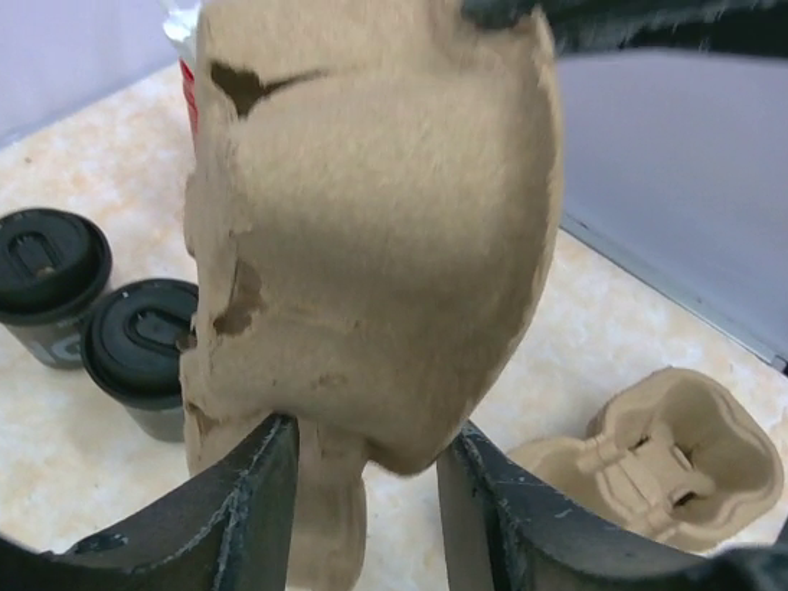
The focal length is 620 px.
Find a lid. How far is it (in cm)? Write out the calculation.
Position in the image: (137, 332)
Endpoints: (124, 403), (148, 280)
Size in pixels = sqrt((148 - 124)^2 + (403 - 280)^2) = 125 px
Actual size ≈ 7.6 cm
Depth = focal length * actual size / size in pixels = 620 * 7.6 / 125 = 37.7 cm
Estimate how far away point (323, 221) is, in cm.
9.7
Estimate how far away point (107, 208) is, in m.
0.550
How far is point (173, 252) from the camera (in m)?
0.530
